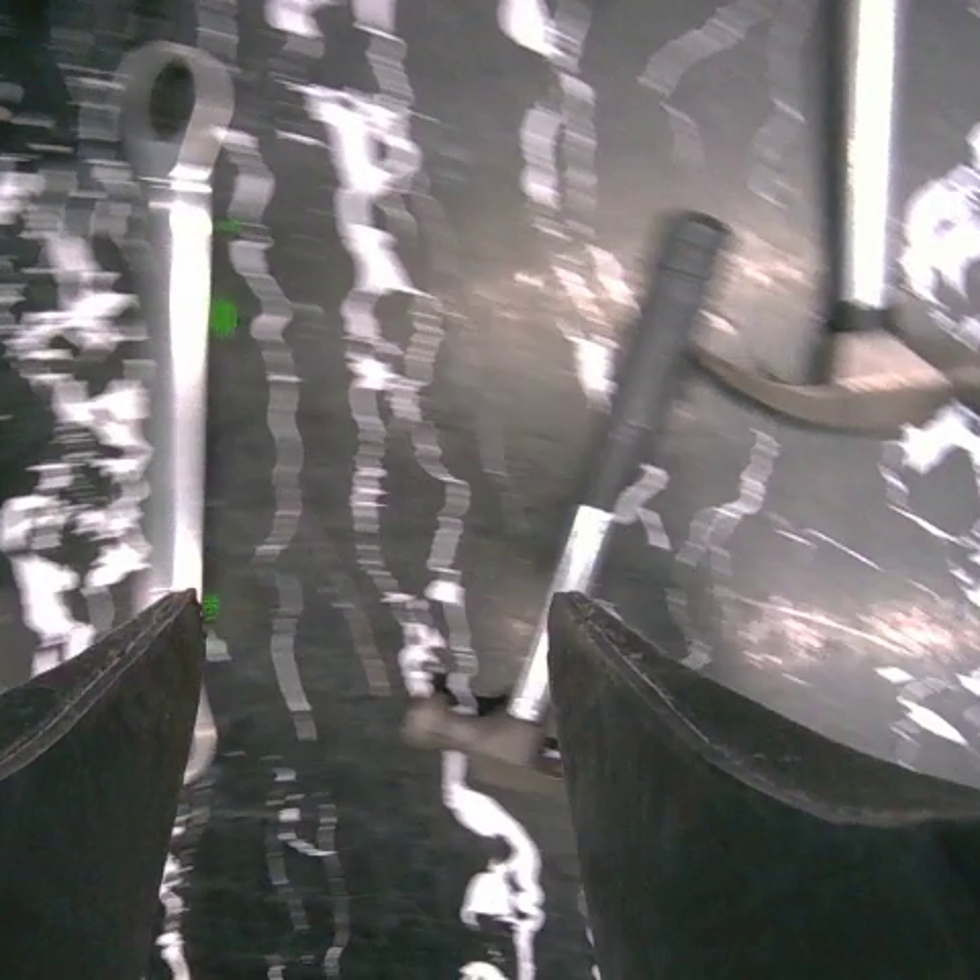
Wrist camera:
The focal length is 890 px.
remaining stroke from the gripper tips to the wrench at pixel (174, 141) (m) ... 0.174
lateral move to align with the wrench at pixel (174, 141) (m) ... 0.053 left
